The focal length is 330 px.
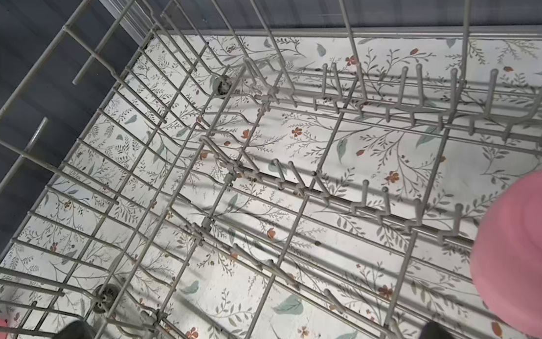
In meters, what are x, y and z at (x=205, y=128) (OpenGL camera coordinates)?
(-0.106, 0.062, -0.517)

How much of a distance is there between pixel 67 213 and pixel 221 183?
0.333 metres

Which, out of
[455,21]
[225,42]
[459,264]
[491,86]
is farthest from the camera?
[225,42]

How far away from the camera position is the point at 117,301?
0.396 metres

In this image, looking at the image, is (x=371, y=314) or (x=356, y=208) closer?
(x=371, y=314)

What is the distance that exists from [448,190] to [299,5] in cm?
36.2

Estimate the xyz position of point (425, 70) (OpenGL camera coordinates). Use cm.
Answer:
(19.0, 11.6, -41.3)

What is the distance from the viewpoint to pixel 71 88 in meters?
0.703

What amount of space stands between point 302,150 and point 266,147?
54 mm

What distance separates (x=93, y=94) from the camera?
29.44 inches

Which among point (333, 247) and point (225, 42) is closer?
point (333, 247)

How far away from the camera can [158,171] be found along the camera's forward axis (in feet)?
1.748

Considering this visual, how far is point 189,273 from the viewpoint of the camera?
0.420m

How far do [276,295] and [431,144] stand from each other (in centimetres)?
22.9

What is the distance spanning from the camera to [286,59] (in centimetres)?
52.5

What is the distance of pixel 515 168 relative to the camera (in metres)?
0.326

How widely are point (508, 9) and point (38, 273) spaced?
768mm

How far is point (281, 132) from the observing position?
46.1 centimetres

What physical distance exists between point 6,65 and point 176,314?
56.2 cm

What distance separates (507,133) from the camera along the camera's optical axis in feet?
1.104

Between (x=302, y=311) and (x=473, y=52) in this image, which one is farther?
(x=473, y=52)

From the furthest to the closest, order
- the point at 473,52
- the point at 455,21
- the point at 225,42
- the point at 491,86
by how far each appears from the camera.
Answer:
the point at 225,42, the point at 455,21, the point at 473,52, the point at 491,86

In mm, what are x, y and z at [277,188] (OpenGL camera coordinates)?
(6, -21, -424)
